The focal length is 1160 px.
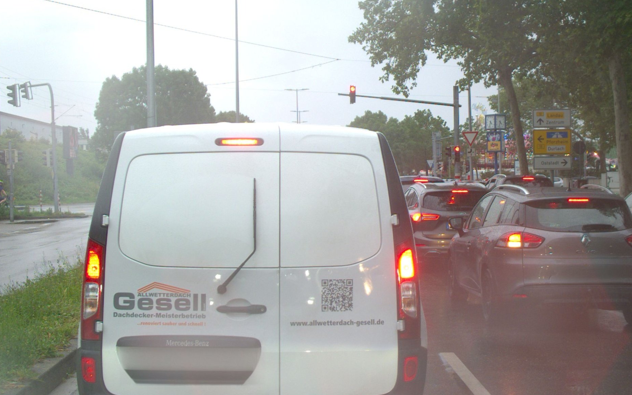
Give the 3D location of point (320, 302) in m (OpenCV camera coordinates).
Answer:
(0.02, 0.49, 5.51)

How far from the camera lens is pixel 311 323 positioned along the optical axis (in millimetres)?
5472

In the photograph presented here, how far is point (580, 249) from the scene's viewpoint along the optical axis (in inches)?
447

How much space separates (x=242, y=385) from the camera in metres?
5.42

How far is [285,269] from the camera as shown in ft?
18.0

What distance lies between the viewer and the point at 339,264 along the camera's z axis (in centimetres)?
551

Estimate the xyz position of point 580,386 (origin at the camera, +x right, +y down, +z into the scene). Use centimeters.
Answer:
(257, 183, 1132)

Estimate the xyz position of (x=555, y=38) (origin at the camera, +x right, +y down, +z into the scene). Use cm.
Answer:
(790, -521, 3840)

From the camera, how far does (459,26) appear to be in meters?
44.9

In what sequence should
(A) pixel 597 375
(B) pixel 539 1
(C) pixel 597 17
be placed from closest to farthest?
(A) pixel 597 375 < (C) pixel 597 17 < (B) pixel 539 1

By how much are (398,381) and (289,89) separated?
147cm

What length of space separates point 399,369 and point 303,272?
0.64 metres

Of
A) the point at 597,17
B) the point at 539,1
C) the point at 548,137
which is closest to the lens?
the point at 597,17

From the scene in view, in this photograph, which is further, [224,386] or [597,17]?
[597,17]

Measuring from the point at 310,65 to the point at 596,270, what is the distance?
6.61 m

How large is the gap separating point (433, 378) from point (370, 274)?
0.58 meters

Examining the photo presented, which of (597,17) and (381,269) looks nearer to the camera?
(381,269)

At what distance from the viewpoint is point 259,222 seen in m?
5.46

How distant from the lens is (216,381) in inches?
214

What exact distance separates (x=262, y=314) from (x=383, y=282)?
0.59 meters

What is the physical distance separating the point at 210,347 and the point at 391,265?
36.9 inches

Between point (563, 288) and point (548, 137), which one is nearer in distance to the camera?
point (563, 288)

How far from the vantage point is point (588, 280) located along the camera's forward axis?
11.3m
